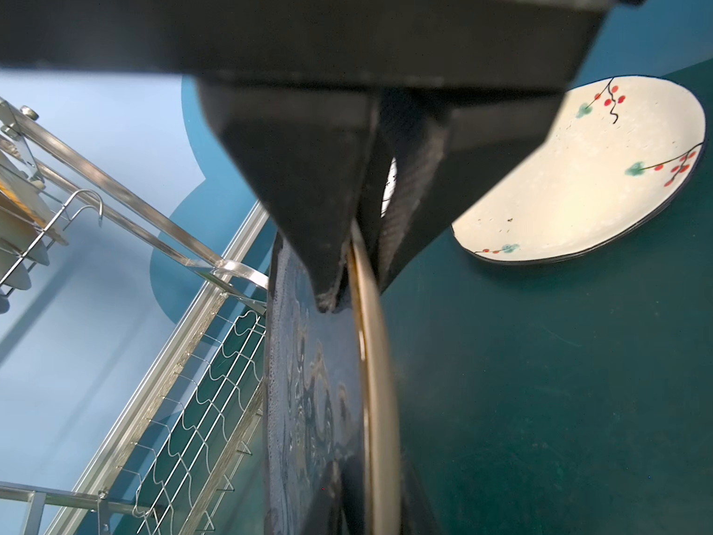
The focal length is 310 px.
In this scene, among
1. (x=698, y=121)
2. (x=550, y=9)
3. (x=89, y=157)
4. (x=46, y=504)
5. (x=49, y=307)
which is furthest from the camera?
(x=89, y=157)

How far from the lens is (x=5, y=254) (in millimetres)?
233

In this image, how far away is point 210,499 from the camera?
0.35 metres

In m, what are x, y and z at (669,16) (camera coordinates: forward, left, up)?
(0.298, -0.282, 0.210)

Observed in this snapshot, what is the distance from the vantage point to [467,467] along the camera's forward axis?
20.8 centimetres

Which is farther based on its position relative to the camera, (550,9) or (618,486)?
(618,486)

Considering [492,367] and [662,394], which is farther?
[492,367]

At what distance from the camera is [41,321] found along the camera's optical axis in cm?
44.7

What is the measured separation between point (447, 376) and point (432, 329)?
0.153 feet

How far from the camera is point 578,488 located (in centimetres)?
16.7

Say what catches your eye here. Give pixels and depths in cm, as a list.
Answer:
- floral plate (590, 176): 26.6 cm

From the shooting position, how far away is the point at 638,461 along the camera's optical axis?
0.16 m

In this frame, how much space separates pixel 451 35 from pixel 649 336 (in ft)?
0.77

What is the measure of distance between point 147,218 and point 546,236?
1.143 feet

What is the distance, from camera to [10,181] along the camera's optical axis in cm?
24.0

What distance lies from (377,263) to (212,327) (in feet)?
1.82

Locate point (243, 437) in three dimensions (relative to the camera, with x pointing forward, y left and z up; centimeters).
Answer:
(38.1, 14.1, -19.8)

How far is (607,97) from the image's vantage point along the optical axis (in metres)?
0.29
